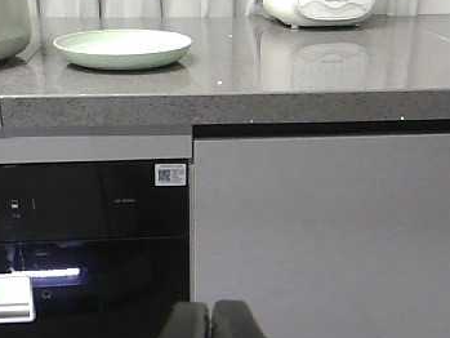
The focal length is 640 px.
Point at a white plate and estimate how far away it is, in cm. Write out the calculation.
Position in the image: (141, 54)
Opposite edges: (57, 49), (187, 49)
Span in pixels = 187 − 57 = 130 px
Physical span ≈ 17.6 cm
Depth = focal length × physical span ÷ span in pixels = 640 × 17.6 ÷ 130 = 86.6 cm
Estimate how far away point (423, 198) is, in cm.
85.5
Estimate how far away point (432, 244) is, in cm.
88.6
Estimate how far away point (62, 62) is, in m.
0.912
